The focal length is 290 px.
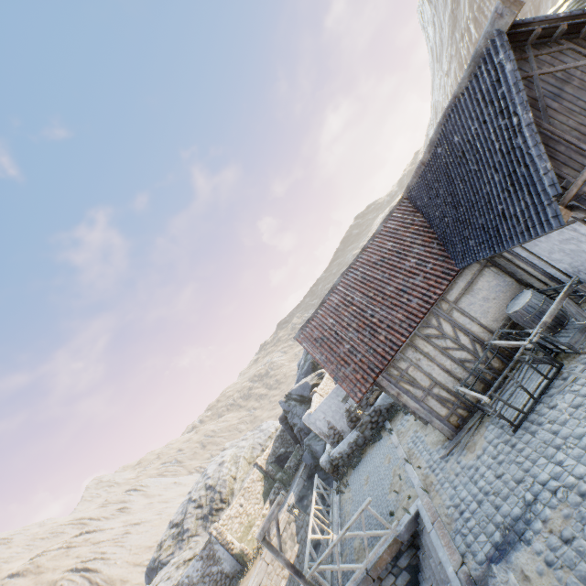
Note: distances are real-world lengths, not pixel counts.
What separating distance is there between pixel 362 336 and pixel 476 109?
709 centimetres

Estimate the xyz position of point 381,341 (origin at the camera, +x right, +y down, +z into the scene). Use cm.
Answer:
(296, 161, 982)

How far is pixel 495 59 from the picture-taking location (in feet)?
18.3

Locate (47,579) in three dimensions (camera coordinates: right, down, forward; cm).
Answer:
(-3755, 4370, 4475)

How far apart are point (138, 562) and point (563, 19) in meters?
64.9

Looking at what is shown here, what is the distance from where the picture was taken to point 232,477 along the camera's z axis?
95.5 feet

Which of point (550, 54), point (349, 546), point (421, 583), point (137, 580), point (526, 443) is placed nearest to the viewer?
point (550, 54)

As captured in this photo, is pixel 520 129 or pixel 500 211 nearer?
pixel 520 129

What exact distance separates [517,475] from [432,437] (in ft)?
13.3

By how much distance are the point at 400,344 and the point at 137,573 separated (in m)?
55.6

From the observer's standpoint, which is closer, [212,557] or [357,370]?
[357,370]

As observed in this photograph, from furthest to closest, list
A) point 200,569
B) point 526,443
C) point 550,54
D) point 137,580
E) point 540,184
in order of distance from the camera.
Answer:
point 137,580
point 200,569
point 526,443
point 550,54
point 540,184

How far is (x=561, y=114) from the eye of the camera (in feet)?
18.2

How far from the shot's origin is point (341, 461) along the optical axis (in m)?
15.4

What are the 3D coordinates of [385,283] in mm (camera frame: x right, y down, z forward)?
(3474, -359, 10953)

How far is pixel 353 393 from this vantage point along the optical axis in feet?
31.3

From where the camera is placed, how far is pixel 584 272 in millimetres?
7098

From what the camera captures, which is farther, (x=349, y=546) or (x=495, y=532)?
(x=349, y=546)

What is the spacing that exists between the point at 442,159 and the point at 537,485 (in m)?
8.24

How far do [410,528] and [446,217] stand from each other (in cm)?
932

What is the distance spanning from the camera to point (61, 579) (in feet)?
140

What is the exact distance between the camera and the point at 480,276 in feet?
30.5

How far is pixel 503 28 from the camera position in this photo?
210 inches
